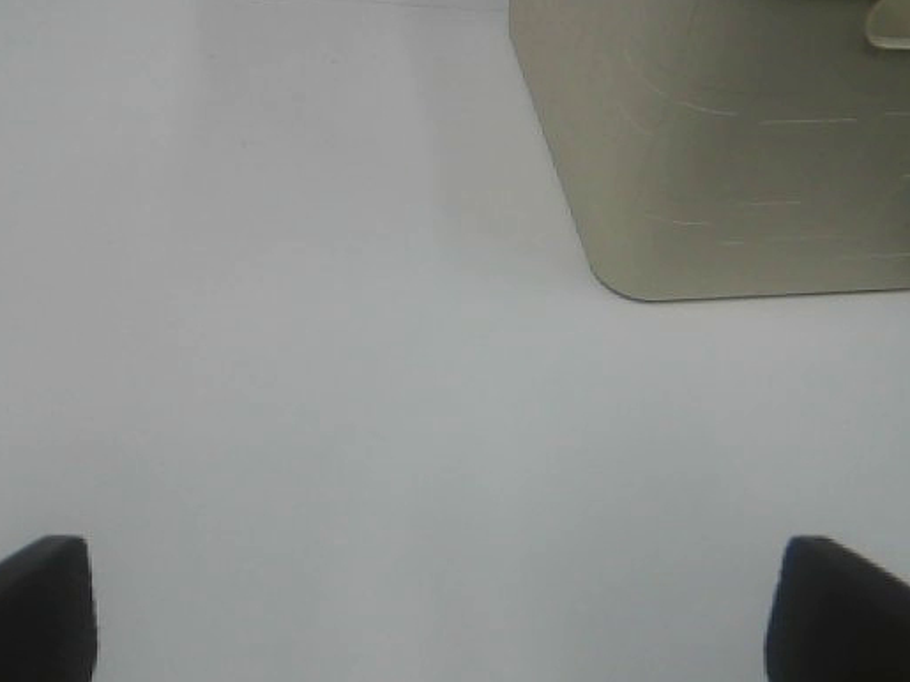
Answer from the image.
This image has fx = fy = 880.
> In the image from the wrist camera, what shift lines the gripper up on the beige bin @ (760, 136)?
6.1 inches right, 1.1 inches up
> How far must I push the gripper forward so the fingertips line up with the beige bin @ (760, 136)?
Around 12.1 inches
